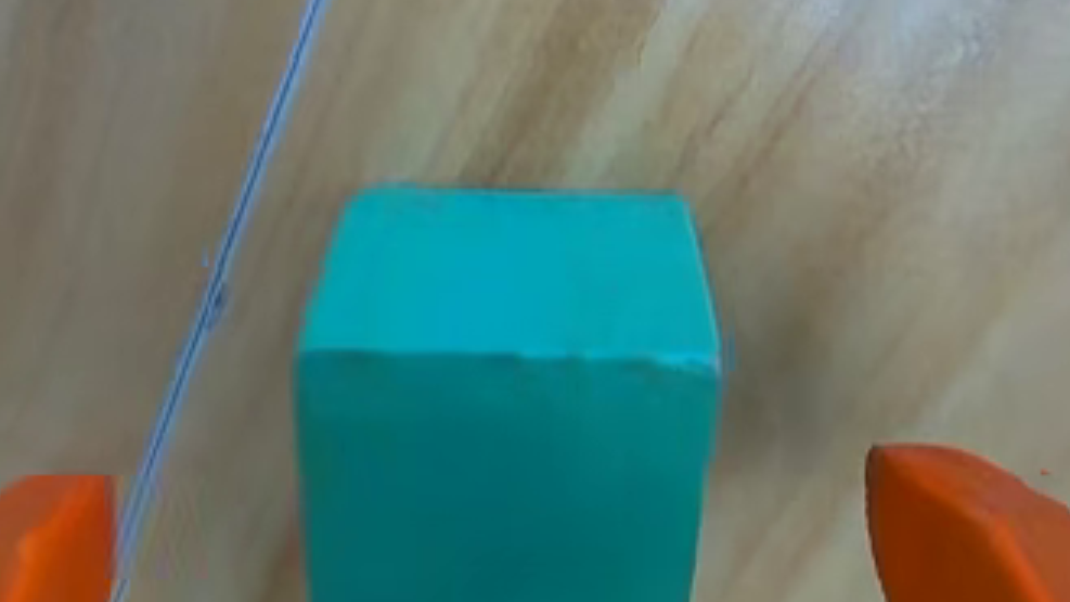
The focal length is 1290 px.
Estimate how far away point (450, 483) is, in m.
0.127
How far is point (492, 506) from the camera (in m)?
0.128
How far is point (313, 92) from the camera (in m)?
0.148
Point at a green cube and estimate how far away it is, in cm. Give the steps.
Location: (505, 366)
Opposite edges: (298, 422), (710, 438)
Apparent size = √((710 - 298)² + (438 - 422)²) = 412 px
True size ≈ 3.9 cm
Depth = focal length · true size / apparent size = 1290 · 3.9 / 412 = 12.2 cm
